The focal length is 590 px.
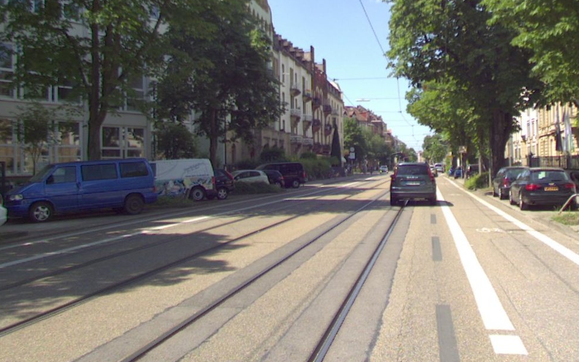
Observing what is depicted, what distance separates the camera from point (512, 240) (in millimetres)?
11902

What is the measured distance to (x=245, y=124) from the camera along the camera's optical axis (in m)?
38.8

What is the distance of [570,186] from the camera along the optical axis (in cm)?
1849

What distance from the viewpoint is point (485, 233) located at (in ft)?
43.7

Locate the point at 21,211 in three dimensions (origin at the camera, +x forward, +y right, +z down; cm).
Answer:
(1912, -822, 88)

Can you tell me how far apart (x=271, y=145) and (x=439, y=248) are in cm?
5208

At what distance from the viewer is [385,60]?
36.2m

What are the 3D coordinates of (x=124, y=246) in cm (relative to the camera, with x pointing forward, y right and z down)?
(1238, -331, 128)

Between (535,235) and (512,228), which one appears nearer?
(535,235)

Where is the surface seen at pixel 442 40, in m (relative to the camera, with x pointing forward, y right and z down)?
(35.92, 9.61, -8.56)

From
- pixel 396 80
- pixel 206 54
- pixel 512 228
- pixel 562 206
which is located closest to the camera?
pixel 512 228

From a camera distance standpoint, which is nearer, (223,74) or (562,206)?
(562,206)

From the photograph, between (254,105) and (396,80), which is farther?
(396,80)

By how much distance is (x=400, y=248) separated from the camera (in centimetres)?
1076

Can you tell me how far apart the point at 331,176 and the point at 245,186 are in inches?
1533

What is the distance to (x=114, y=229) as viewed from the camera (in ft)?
54.6

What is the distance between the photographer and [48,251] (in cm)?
1227

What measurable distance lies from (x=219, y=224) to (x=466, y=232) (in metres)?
6.99

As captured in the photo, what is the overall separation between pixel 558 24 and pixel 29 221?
16341 mm

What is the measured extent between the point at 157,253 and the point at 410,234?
559 centimetres

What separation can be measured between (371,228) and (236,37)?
21.4 meters

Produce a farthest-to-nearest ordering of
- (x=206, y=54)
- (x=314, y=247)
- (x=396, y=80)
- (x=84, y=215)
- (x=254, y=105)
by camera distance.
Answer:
1. (x=396, y=80)
2. (x=254, y=105)
3. (x=206, y=54)
4. (x=84, y=215)
5. (x=314, y=247)

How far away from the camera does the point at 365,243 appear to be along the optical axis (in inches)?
458
